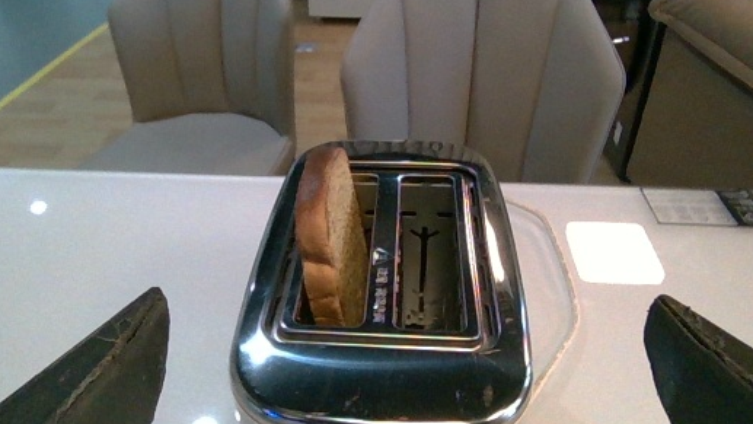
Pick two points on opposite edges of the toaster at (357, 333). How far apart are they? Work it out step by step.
Actual span ≈ 15.1 cm
Edges: (235, 333), (527, 333)
Span in pixels = 527 − 235 = 292 px
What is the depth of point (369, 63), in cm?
102.5
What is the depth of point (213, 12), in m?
1.398
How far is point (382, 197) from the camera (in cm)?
40.7
